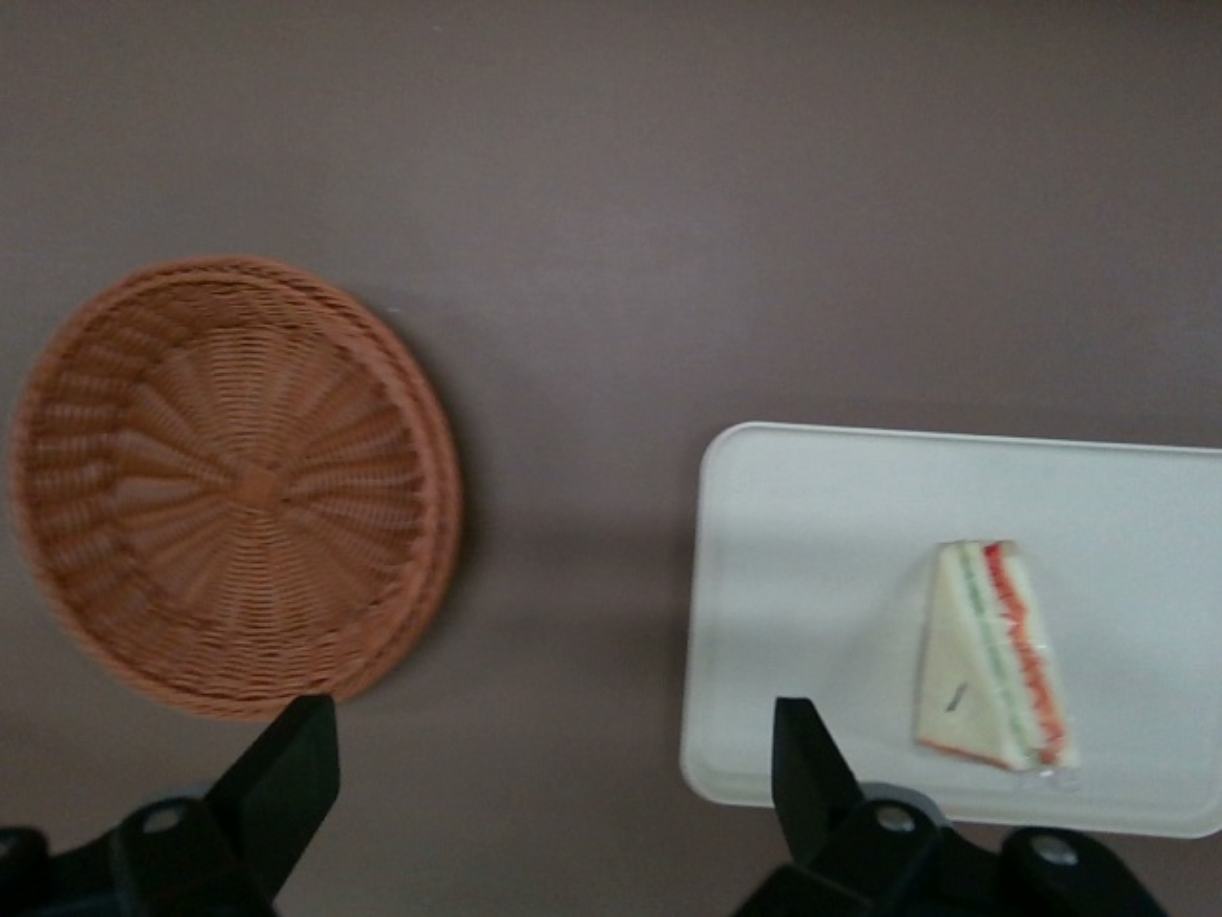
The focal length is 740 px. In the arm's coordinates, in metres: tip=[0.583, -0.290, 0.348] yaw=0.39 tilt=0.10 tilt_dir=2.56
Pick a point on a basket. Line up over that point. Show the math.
Basket: pixel (239, 495)
Where the gripper would land: (624, 505)
Offset right in the image ≈ -0.262 m
Offset up in the image ≈ 0.008 m
Image right, in the arm's axes = (cos(yaw), sin(yaw)) = (cos(0.39), sin(0.39)) = (0.925, 0.380)
Image up, in the arm's axes = (-sin(yaw), cos(yaw)) = (-0.380, 0.925)
Move = offset right · image right + offset up · image up = -0.262 · (0.925, 0.380) + 0.008 · (-0.380, 0.925) = (-0.245, -0.092) m
Target = tip + move = (0.583, -0.290) + (-0.245, -0.092) = (0.338, -0.382) m
Distance to move = √((-0.245)² + (-0.092)²) = 0.262 m
Lined up already (within 0.02 m)? 0.262 ≥ 0.02, so no
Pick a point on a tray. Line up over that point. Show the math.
Tray: pixel (825, 520)
Where the gripper would land: (624, 505)
Offset right in the image ≈ 0.134 m
Offset up in the image ≈ -0.010 m
Image right, in the arm's axes = (cos(yaw), sin(yaw)) = (cos(0.39), sin(0.39)) = (0.925, 0.380)
Image up, in the arm's axes = (-sin(yaw), cos(yaw)) = (-0.380, 0.925)
Move = offset right · image right + offset up · image up = 0.134 · (0.925, 0.380) + (-0.010) · (-0.380, 0.925) = (0.128, 0.042) m
Target = tip + move = (0.583, -0.290) + (0.128, 0.042) = (0.711, -0.248) m
Distance to move = √(0.128² + 0.042²) = 0.135 m
Lined up already (within 0.02 m)? 0.135 ≥ 0.02, so no
